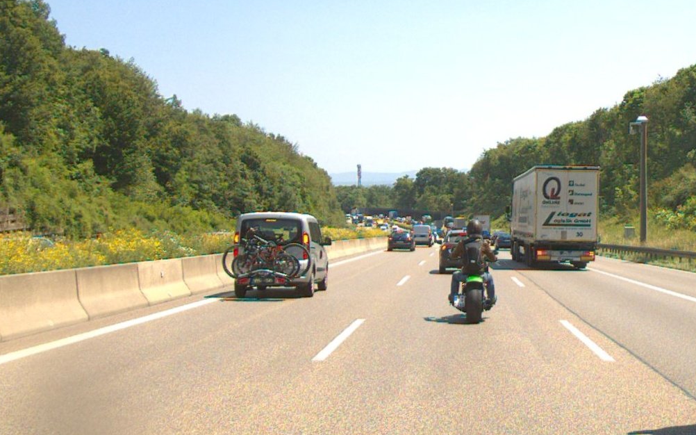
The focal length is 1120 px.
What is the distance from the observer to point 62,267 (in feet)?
64.8

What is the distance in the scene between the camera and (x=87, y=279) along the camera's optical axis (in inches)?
763

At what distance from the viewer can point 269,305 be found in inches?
921

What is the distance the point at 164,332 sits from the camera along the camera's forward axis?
56.9 feet

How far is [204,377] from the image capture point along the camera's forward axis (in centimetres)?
1188

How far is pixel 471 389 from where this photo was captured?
10928 millimetres

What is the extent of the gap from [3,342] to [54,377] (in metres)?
3.63

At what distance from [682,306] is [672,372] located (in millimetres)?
11336

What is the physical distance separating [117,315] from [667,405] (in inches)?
497

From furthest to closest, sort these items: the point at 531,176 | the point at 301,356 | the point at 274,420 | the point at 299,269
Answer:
1. the point at 531,176
2. the point at 299,269
3. the point at 301,356
4. the point at 274,420

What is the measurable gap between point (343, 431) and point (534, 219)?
118 ft

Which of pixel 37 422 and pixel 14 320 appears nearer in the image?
pixel 37 422

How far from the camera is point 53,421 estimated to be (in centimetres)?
924

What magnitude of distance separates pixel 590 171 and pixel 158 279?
23.9m

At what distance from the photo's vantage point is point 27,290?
659 inches

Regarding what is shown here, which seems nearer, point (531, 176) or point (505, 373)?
point (505, 373)

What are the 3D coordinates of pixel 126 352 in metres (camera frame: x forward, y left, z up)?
(14.46, 2.75, -1.62)

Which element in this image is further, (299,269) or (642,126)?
(642,126)

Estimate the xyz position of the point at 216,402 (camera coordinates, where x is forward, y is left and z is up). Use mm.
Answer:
(10232, 1166, -1577)

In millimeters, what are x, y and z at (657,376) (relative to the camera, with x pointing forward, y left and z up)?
(11627, -3282, -1608)

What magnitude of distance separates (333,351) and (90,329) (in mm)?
5131

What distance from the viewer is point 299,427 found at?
881cm

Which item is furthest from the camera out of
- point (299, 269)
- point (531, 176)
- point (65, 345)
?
point (531, 176)
